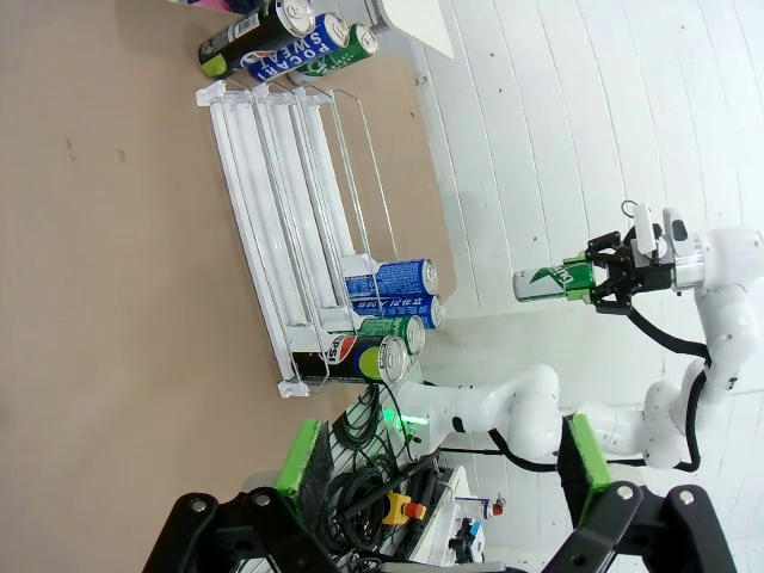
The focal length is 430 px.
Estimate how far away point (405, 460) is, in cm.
106.1
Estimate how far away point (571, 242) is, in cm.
177.2
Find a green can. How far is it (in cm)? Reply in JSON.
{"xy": [362, 47], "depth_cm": 50.5}
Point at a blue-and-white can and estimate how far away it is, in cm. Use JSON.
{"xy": [407, 277], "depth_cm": 58.4}
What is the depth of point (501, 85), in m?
1.70
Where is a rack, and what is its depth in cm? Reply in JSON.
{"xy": [301, 253], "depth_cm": 55.8}
